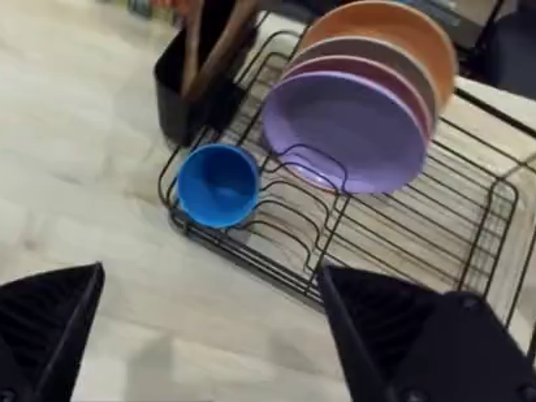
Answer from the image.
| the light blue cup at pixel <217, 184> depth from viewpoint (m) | 0.484 |
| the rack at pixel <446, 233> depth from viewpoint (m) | 0.591 |
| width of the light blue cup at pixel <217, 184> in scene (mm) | 79 |
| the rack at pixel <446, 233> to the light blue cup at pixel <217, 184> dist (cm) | 31.1 |
